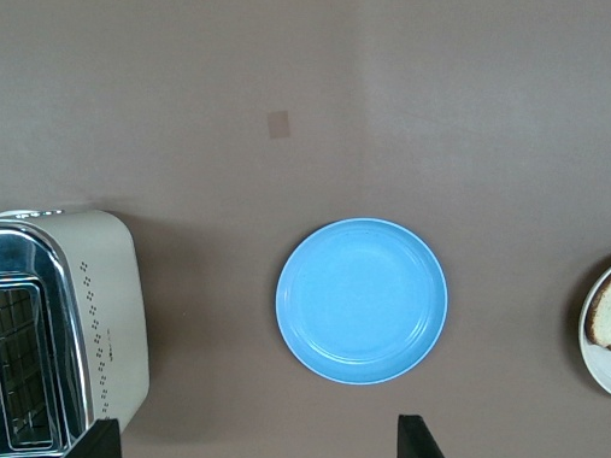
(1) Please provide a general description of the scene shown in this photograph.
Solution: A plain brownish-grey surface is viewed from above, with a round blue plate near the centre and a cream and chrome toaster on the left. At the right edge, a white plate holding a piece of bread is partly visible. Dark gripper tips appear along the bottom edge.
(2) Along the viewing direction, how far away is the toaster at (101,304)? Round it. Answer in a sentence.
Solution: From the viewpoint of this photo, the toaster at (101,304) is 42 cm away.
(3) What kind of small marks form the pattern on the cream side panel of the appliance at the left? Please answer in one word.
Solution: Dots
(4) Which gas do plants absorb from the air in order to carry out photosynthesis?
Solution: Carbon dioxide
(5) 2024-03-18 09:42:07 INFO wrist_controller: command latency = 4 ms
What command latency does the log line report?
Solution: The log line reports a command latency of 4 ms.
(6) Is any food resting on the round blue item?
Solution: No, it is empty.
